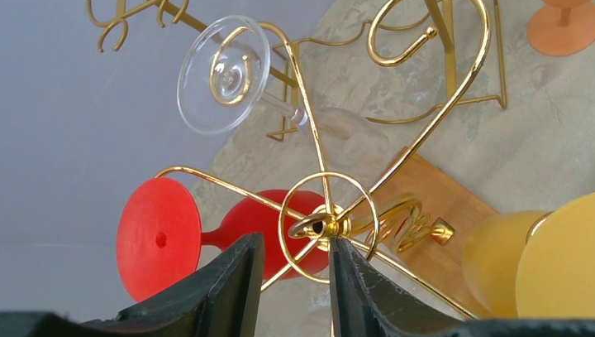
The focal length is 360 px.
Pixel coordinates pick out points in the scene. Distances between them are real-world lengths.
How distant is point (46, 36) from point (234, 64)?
1.097 ft

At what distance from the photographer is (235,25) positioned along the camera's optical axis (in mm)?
203

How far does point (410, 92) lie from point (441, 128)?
0.238 ft

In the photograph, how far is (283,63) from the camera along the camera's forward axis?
628 mm

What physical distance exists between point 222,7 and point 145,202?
0.380 meters

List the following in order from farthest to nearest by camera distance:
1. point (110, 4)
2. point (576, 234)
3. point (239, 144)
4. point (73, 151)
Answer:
point (239, 144)
point (73, 151)
point (110, 4)
point (576, 234)

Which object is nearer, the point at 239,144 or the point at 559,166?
the point at 559,166

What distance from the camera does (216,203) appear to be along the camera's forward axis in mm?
661

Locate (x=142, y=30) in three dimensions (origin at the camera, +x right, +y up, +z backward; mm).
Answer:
(-200, 178, -466)

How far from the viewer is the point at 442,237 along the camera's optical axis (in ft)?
1.385

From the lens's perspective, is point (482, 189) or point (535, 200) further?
point (482, 189)

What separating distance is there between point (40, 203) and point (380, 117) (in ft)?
1.713

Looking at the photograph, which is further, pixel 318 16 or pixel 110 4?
pixel 318 16

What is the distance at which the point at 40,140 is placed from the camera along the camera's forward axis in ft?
1.578

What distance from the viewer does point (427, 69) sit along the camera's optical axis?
494 millimetres

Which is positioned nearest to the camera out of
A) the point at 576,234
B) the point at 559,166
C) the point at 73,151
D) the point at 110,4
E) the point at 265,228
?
the point at 576,234

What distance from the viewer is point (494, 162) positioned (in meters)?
0.427

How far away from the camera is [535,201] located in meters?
0.396

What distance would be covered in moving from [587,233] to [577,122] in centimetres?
35.9

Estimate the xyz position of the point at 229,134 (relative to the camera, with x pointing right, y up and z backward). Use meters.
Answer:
(-0.127, 0.063, -0.673)

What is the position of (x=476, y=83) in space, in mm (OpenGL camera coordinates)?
(236, 112, -454)

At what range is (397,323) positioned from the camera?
0.198 ft

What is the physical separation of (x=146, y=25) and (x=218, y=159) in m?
0.277
